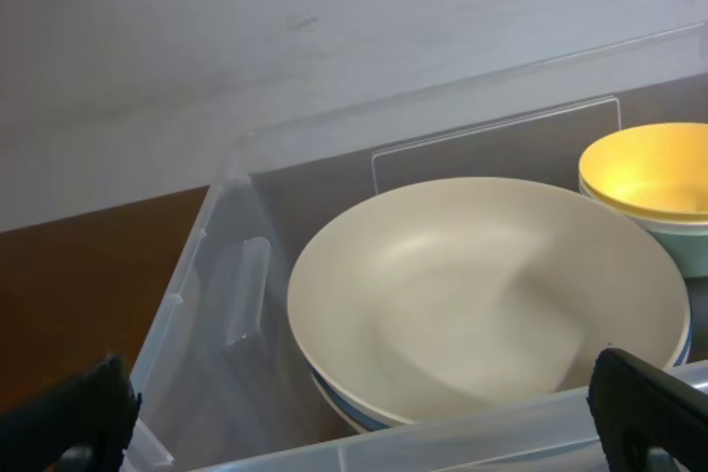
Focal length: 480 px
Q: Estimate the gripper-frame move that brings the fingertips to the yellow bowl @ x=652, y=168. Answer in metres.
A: right: 0.219m / down: 0.062m / forward: 0.271m
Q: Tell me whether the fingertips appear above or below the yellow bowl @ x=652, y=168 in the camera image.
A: below
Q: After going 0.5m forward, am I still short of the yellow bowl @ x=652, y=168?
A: no
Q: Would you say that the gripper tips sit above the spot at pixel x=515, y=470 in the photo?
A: yes
